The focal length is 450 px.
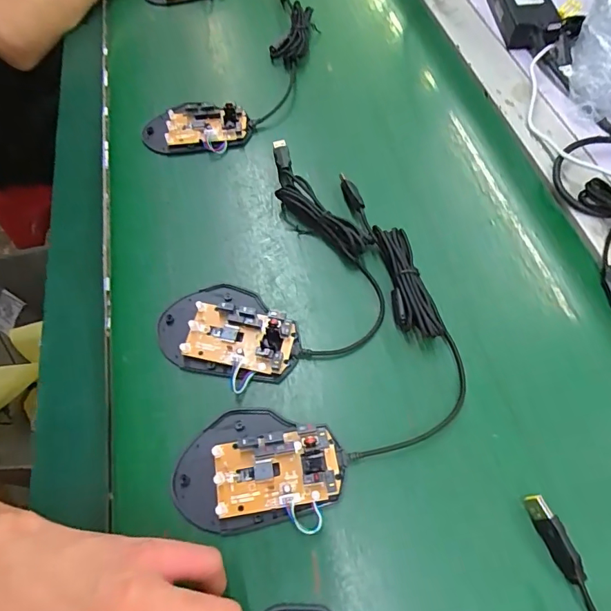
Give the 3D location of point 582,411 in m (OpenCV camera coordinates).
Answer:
(0.193, 0.073, 0.321)

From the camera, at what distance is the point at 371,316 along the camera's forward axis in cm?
34.9

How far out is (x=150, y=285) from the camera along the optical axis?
14.86 inches

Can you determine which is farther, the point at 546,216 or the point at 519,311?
the point at 546,216

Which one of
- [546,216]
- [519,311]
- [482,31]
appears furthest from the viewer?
[482,31]

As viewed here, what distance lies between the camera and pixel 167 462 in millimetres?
306

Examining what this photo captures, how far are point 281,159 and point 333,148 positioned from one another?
60 mm

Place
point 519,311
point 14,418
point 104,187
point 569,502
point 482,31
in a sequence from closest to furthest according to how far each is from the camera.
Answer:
point 569,502, point 519,311, point 104,187, point 482,31, point 14,418

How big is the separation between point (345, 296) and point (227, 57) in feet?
1.182

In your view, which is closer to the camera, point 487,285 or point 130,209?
point 487,285

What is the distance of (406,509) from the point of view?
29.6cm

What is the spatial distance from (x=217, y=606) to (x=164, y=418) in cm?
13.2

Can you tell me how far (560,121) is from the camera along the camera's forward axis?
0.440 meters

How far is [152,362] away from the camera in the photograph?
34.2 centimetres

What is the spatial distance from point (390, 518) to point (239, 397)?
128 mm

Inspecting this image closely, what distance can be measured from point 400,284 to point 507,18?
1.240ft

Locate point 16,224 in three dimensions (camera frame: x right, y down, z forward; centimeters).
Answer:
(-62.0, -17.5, 94.5)

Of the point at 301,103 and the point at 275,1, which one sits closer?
the point at 301,103

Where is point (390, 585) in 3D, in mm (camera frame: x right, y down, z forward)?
(51, 169, 279)

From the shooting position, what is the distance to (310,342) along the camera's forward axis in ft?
1.137

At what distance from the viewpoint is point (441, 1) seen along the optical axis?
0.553 meters

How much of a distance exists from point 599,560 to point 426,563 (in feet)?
0.358

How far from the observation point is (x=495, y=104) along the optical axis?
46.6 cm
